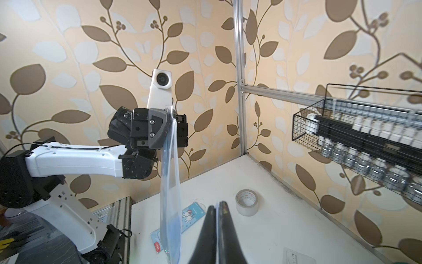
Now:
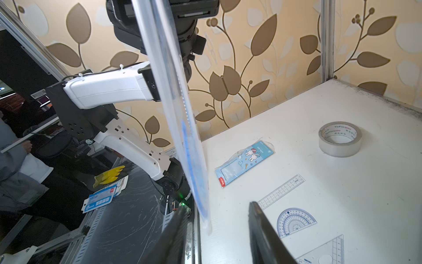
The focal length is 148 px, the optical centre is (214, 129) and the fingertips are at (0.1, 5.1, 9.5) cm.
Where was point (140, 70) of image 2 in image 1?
[122, 157]
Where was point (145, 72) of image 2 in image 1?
[125, 159]
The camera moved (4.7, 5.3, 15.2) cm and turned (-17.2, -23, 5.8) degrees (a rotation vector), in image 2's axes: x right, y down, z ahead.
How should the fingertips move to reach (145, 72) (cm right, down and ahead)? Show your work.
Same point in image 1: (125, 159)
Lens distortion: small, but non-square pixels can throw off triangulation
Estimated depth ≈ 26.3 cm
Right of the camera ≈ -12.3 cm
Down from the camera ≈ -9.4 cm
Offset = (right, down, depth) - fingertips = (-12.3, -9.4, 26.3) - (0.1, 5.1, 9.5) = (-12.4, -14.5, 16.8) cm
Between the fingers? no
